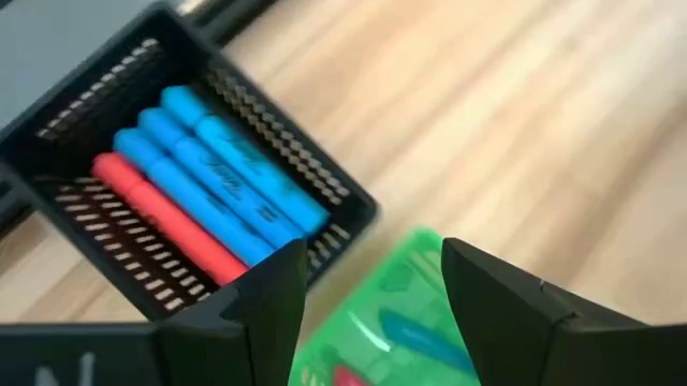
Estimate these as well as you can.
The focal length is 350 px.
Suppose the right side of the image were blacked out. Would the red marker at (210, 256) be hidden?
no
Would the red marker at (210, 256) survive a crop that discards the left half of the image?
no
